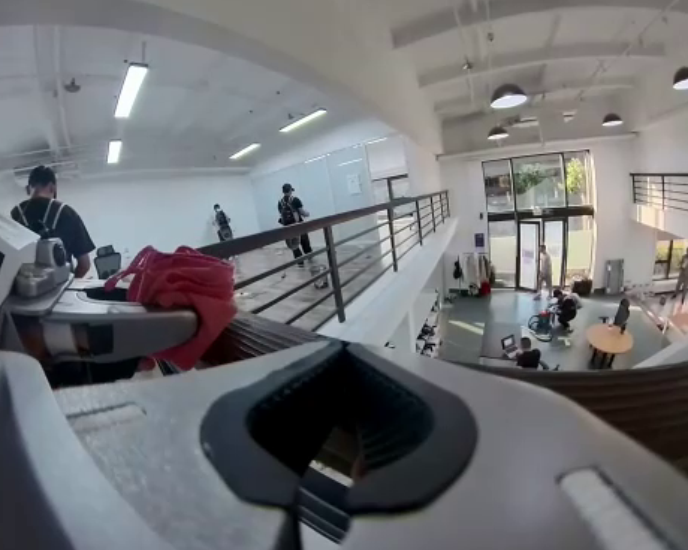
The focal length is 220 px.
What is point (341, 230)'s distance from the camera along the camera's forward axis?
5334 mm

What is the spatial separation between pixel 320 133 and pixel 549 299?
316.56 inches

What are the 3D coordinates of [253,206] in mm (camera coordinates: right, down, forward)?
(-2933, -2123, 6720)

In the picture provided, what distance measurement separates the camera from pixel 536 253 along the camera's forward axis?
5.83m

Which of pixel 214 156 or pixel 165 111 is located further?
pixel 214 156

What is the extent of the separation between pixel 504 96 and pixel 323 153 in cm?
398.1

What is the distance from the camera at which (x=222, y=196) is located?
19.235ft

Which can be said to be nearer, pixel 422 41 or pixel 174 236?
pixel 422 41

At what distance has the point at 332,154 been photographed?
4.75 metres

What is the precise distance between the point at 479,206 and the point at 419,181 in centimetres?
305.7

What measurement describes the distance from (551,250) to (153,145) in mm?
11388

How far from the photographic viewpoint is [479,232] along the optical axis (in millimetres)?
6313

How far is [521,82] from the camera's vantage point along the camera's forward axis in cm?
316.2

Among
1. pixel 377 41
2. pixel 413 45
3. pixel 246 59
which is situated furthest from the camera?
pixel 413 45

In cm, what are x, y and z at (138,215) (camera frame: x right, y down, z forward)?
(-501.9, -122.0, 424.1)

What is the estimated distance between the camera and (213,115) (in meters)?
3.71

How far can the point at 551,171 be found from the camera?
4.76m

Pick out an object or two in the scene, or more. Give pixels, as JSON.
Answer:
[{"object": "cloth", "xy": [181, 287]}]
